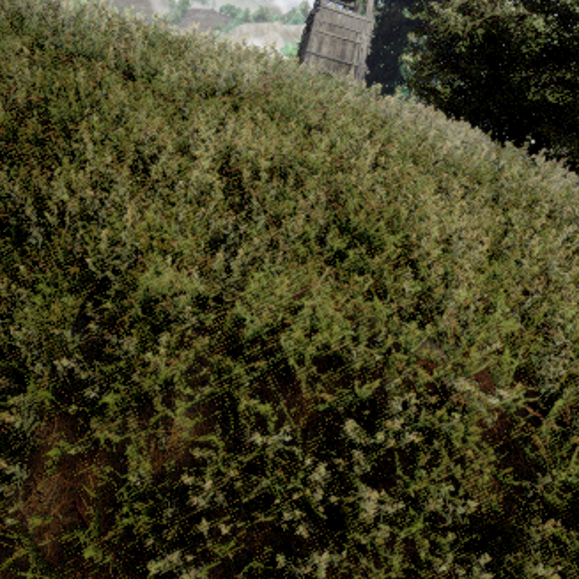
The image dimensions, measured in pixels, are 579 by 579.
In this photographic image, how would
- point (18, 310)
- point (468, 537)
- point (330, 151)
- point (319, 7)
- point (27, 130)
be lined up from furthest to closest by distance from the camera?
point (319, 7) > point (330, 151) > point (27, 130) > point (18, 310) > point (468, 537)

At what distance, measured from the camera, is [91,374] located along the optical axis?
1596 millimetres

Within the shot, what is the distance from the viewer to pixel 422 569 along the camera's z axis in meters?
1.55

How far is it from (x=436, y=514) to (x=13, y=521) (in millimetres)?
1100

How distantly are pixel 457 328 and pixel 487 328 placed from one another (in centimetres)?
13

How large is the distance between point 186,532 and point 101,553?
208mm

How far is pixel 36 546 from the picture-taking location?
1.55m

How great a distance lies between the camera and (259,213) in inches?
70.9

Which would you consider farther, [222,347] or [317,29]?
[317,29]

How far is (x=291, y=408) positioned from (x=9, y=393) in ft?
2.67

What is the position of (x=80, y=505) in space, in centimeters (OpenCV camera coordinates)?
(-54, 55, 159)

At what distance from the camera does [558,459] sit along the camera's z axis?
5.08 ft

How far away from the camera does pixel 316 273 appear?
1.78m

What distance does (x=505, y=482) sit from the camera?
1.65m

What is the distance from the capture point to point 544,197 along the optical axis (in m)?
2.34

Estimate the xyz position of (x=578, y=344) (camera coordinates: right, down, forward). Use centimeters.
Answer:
(94, 16, 189)

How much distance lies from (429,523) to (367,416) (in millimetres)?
326

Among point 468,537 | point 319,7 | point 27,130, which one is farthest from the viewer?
point 319,7

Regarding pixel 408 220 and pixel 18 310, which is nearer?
pixel 18 310

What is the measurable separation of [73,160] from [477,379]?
1.51m

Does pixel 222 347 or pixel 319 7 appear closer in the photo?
pixel 222 347

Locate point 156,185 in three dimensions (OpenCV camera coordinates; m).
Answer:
(-0.43, -0.34, 1.79)

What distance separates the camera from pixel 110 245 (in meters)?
1.80
